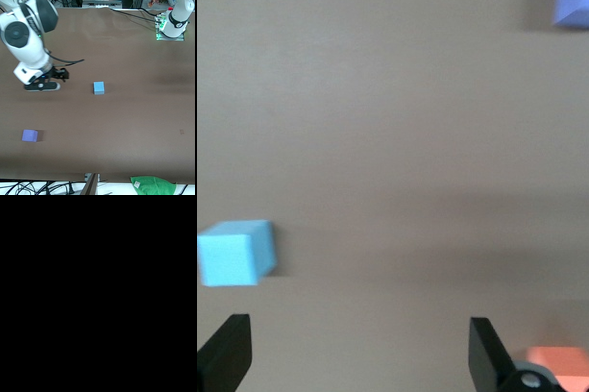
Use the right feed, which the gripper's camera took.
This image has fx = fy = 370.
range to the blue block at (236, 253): 15.7 inches
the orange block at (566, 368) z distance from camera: 17.3 inches
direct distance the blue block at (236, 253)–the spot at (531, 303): 14.1 inches
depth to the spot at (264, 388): 20.1 inches
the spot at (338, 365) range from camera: 19.6 inches
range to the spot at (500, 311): 18.7 inches
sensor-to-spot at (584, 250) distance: 17.9 inches
